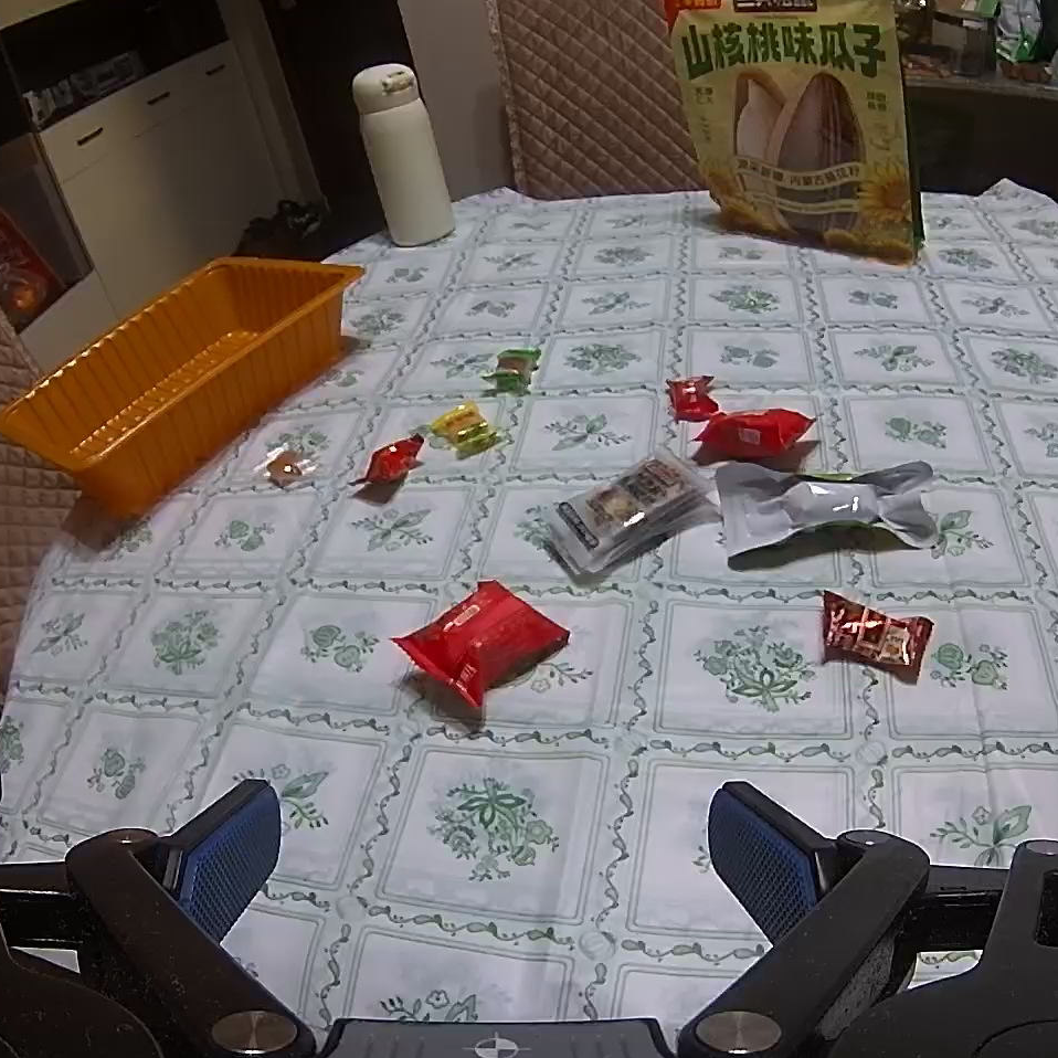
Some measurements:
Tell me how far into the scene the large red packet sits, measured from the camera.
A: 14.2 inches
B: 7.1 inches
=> A
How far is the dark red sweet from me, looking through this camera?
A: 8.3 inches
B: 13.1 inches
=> B
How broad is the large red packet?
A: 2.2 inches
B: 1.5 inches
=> A
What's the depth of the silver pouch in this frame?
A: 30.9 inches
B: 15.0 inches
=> B
